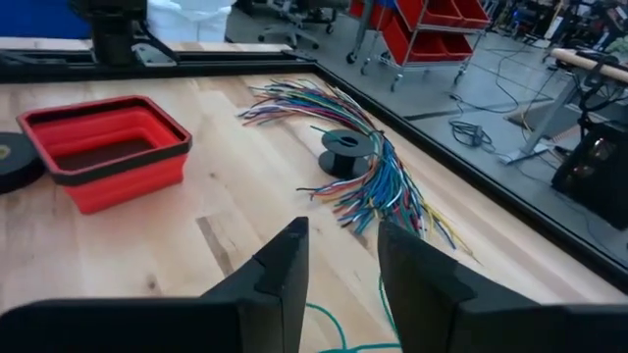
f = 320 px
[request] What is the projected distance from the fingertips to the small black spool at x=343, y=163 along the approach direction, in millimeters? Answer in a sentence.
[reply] Measured along the approach axis, the fingertips are short of the small black spool at x=343, y=163 by 280 millimetres.
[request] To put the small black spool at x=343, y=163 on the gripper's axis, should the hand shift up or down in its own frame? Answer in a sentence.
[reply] To aim directly at the small black spool at x=343, y=163, the end effector must shift, in its own frame, down.
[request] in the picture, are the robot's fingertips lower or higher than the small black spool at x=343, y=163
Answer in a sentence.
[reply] The robot's fingertips are lower in the picture.
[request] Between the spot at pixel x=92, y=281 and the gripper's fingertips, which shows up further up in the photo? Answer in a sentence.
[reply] In the photo, the gripper's fingertips appear further up.
